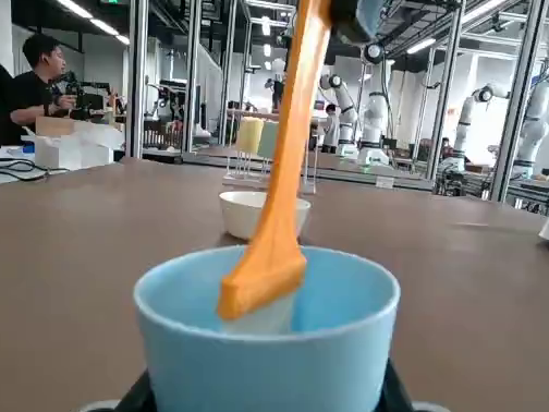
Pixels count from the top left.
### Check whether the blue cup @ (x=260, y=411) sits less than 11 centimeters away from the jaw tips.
yes

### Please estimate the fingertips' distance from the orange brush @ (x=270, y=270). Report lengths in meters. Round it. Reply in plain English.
Straight-line range from the fingertips to the orange brush @ (x=270, y=270): 0.05 meters.

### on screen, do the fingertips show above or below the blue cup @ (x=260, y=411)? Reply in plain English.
In the photo, the fingertips are above the blue cup @ (x=260, y=411).

